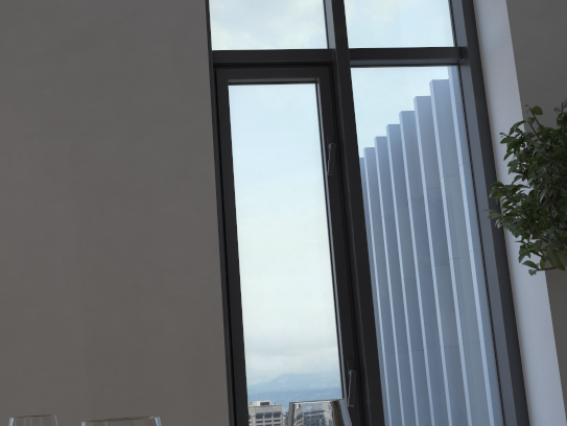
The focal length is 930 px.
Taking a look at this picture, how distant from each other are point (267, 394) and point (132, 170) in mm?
1129

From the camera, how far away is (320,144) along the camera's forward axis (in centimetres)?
421

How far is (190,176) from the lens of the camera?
11.8 ft

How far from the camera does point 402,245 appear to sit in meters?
4.18

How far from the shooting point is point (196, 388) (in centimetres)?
346

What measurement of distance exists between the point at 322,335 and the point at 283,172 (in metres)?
0.74

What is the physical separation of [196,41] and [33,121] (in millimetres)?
728

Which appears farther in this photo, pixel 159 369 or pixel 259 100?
pixel 259 100

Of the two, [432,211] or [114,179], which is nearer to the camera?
[114,179]

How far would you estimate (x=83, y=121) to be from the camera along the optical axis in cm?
358

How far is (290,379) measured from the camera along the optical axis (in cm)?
399

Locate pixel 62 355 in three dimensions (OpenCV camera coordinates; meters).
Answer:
(-0.81, 0.52, 3.40)

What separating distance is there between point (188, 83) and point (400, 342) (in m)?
1.46

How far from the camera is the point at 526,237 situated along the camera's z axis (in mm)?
3301

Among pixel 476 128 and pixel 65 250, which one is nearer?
pixel 65 250

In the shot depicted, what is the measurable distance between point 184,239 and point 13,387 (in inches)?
32.4

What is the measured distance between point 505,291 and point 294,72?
52.8 inches

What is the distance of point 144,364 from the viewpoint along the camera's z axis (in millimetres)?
3440

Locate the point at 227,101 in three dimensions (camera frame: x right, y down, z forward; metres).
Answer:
(-0.25, -0.50, 4.13)

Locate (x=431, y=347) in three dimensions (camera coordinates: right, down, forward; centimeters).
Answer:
(64, 58, 412)

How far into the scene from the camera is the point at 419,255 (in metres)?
4.19
